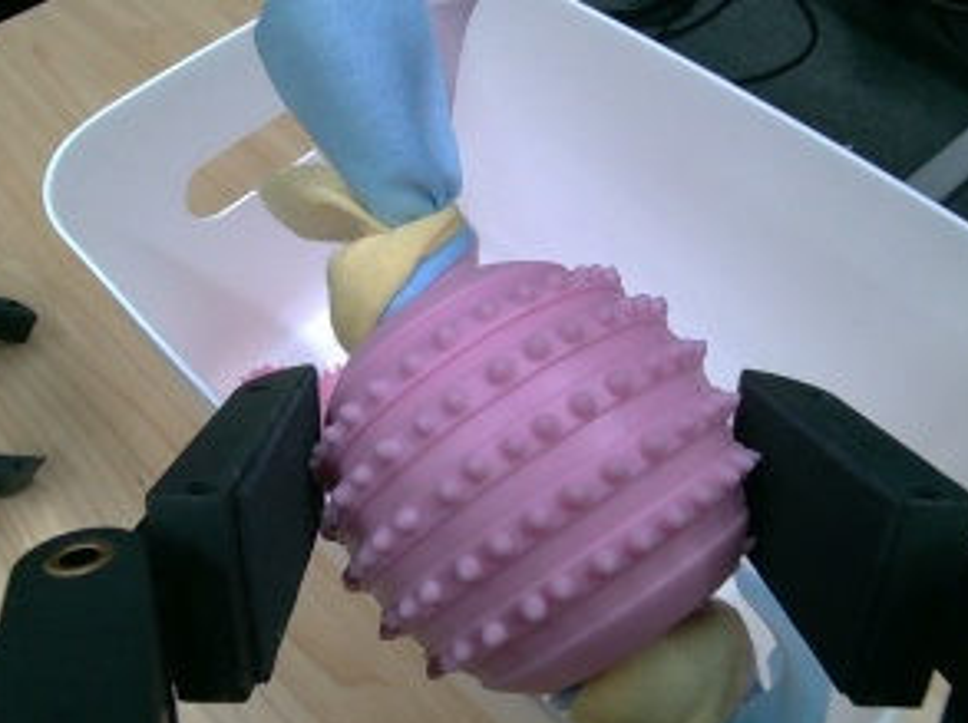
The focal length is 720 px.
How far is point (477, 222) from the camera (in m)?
0.361
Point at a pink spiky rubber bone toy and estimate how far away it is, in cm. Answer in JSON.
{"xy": [530, 457], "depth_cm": 7.9}
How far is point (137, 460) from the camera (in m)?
0.322
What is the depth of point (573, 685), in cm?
8.4
